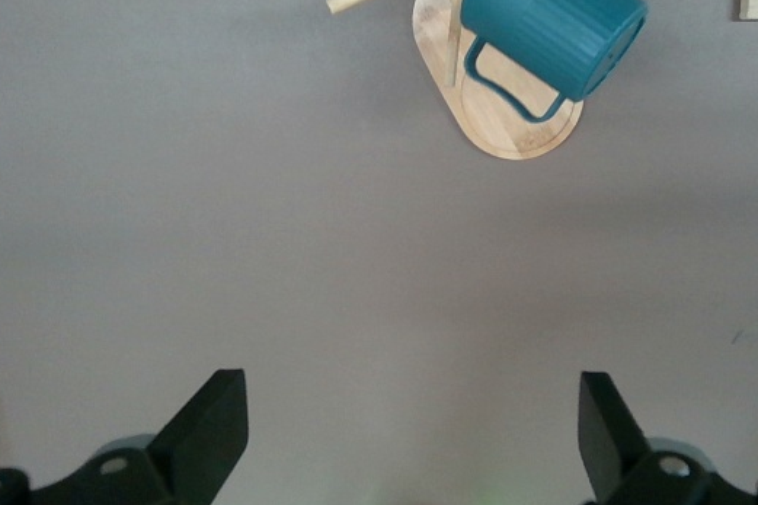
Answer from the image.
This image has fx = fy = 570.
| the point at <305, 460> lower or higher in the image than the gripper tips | lower |
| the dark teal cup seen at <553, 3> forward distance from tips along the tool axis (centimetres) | 17.9 |
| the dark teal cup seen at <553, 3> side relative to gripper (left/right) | right |
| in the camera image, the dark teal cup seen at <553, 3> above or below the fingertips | above |
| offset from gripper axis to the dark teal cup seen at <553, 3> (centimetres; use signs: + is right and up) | [7.1, 15.8] |
